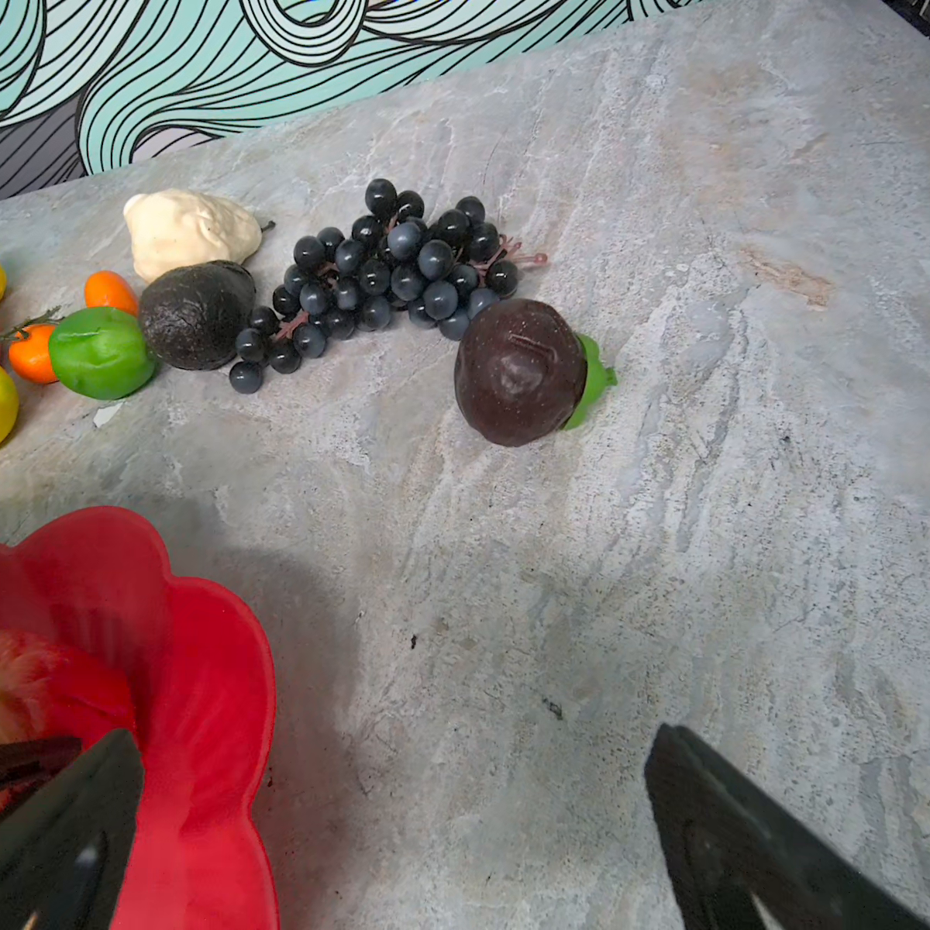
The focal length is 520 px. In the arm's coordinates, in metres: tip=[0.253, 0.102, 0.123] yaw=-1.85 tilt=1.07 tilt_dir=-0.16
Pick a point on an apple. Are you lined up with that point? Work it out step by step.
Apple: at (22, 689)
Where the gripper would land if lowered straight down: (459, 794)
Gap right in the picture ≈ -0.141 m
Gap up in the picture ≈ 0.028 m
Picture right, in the arm's axes = (cos(yaw), sin(yaw)) = (cos(-1.85), sin(-1.85)) = (-0.276, -0.961)
Picture up, in the arm's axes = (-sin(yaw), cos(yaw)) = (0.961, -0.276)
Move = gap right × picture right + gap up × picture up = -0.141 × (-0.276, -0.961) + 0.028 × (0.961, -0.276) = (0.066, 0.128) m
New position = tip + move = (0.253, 0.102) + (0.066, 0.128) = (0.319, 0.230) m
Length of the move = √(0.066² + 0.128²) = 0.144 m
Lined up (within 0.02 m)? 0.144 ≥ 0.02, so no
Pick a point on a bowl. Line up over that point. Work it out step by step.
Bowl: at (84, 586)
Where the gripper would land if lowered straight down: (459, 794)
Gap right in the picture ≈ -0.162 m
Gap up in the picture ≈ 0.077 m
Picture right, in the arm's axes = (cos(yaw), sin(yaw)) = (cos(-1.85), sin(-1.85)) = (-0.276, -0.961)
Picture up, in the arm's axes = (-sin(yaw), cos(yaw)) = (0.961, -0.276)
Move = gap right × picture right + gap up × picture up = -0.162 × (-0.276, -0.961) + 0.077 × (0.961, -0.276) = (0.119, 0.134) m
New position = tip + move = (0.253, 0.102) + (0.119, 0.134) = (0.372, 0.236) m
Length of the move = √(0.119² + 0.134²) = 0.179 m
Already lined up (within 0.02 m)? 0.179 ≥ 0.02, so no
